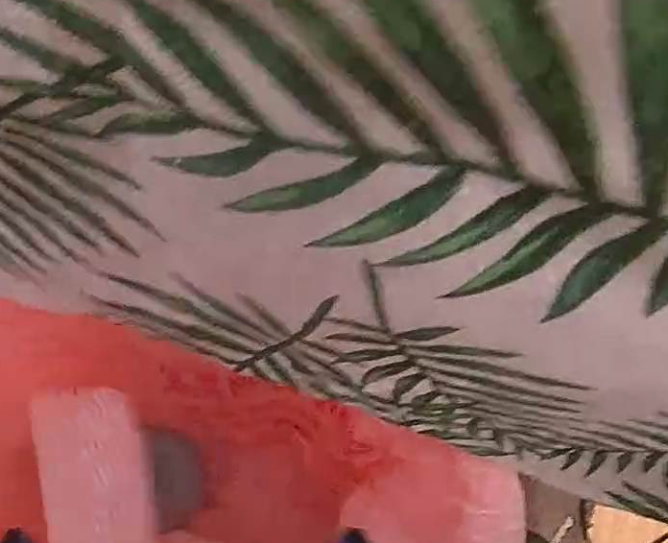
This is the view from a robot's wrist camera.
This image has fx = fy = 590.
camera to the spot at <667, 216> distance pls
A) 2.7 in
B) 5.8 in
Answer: A) 2.7 in
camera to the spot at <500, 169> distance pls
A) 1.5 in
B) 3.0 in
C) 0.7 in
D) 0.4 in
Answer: B) 3.0 in
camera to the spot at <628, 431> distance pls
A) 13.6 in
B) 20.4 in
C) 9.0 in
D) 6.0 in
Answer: D) 6.0 in
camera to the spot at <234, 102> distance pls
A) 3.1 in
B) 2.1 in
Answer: A) 3.1 in
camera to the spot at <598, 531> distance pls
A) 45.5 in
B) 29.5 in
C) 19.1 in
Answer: C) 19.1 in
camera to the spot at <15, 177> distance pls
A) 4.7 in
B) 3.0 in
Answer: A) 4.7 in
